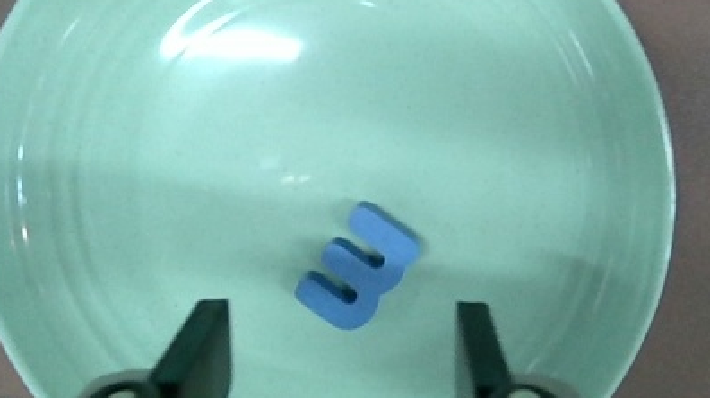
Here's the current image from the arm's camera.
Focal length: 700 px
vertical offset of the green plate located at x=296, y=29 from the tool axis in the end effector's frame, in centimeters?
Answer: The gripper should go 7.9 cm up.
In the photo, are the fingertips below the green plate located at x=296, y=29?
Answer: Yes.
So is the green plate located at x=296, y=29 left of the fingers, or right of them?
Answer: Hmm, left.
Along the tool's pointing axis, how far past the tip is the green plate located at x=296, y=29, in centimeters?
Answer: Estimated 5.5 cm.
